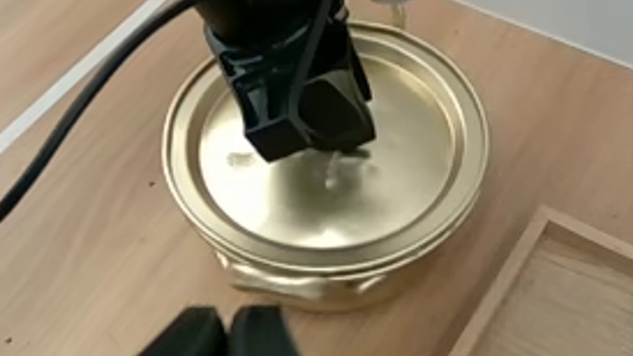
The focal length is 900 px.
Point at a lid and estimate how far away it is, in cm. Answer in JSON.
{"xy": [393, 139], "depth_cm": 47.1}
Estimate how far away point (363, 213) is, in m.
0.44
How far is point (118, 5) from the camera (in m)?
0.66
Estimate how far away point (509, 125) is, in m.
0.56
